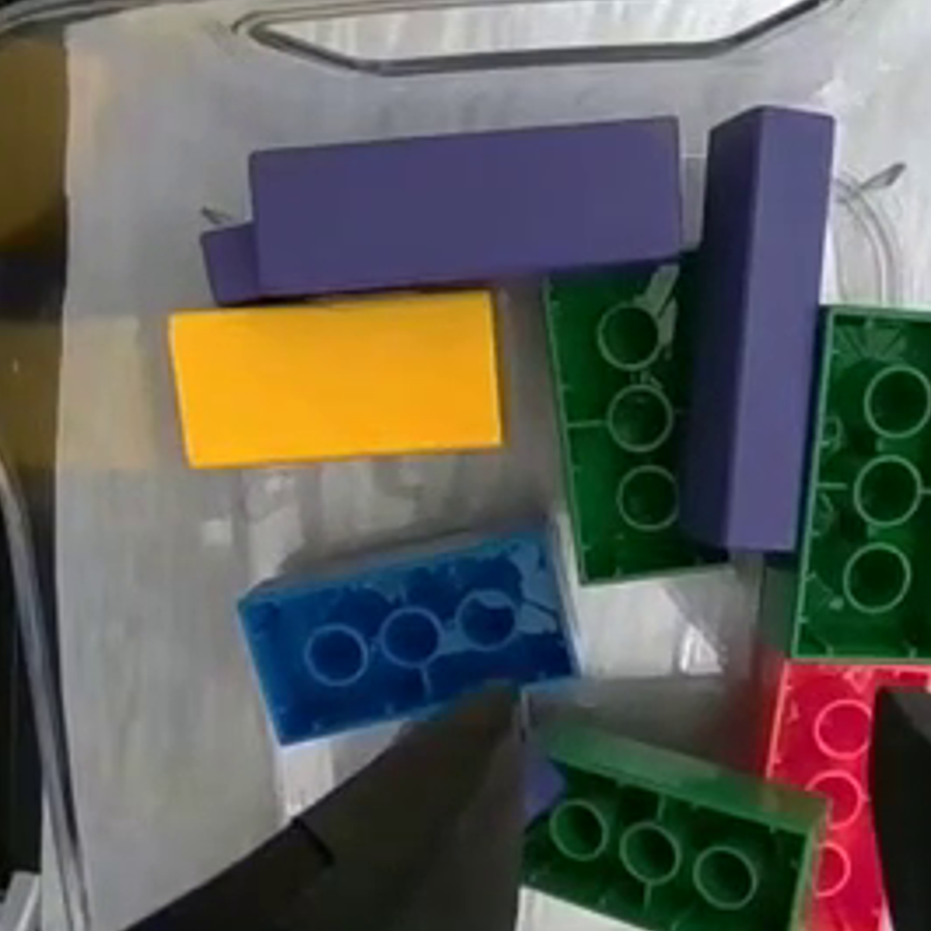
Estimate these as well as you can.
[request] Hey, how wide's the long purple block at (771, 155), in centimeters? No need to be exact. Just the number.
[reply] 2
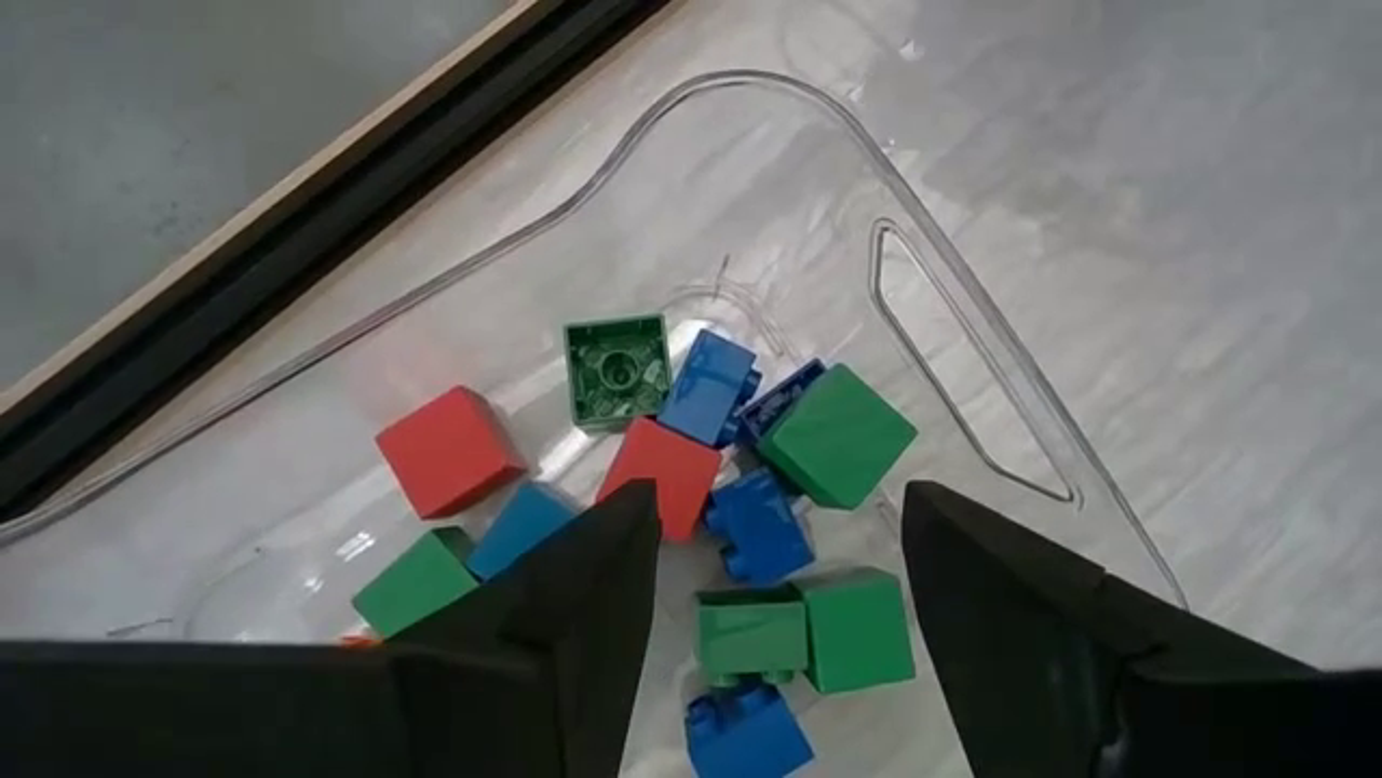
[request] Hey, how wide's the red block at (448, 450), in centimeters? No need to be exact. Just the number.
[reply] 3
